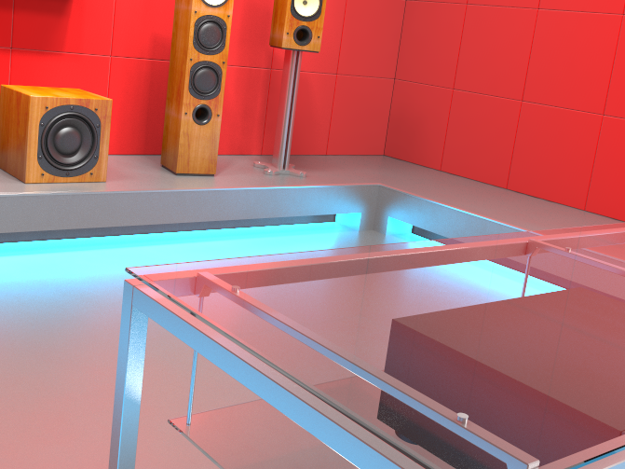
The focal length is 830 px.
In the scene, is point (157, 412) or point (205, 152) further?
point (205, 152)

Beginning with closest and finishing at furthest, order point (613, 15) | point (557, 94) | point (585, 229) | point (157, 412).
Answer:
point (585, 229)
point (157, 412)
point (613, 15)
point (557, 94)

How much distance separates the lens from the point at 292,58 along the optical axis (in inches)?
163

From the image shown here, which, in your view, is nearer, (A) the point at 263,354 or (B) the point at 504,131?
(A) the point at 263,354

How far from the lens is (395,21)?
5191 mm

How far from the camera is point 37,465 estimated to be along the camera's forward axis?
1807 mm

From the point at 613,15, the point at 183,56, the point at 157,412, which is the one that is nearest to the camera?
the point at 157,412

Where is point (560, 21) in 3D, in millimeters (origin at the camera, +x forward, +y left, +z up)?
(4372, -1308, 1123)

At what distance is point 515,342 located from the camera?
36.1 inches

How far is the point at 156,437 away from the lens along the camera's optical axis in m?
2.00

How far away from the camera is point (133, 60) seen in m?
4.13

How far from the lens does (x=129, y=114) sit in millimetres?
4191

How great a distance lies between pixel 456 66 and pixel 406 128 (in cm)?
54

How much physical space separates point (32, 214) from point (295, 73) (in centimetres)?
160

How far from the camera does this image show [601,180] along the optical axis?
4258 mm

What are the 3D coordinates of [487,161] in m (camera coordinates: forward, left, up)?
(4.80, -1.01, 0.42)

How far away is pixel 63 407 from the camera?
207 centimetres

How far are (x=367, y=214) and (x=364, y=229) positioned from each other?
81 mm

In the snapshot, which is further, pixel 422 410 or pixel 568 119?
pixel 568 119

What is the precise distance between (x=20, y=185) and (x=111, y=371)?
4.21 ft

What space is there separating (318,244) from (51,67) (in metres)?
1.53

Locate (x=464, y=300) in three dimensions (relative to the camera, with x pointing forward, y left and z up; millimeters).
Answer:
(1042, -189, -82)

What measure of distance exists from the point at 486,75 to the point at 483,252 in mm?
3657
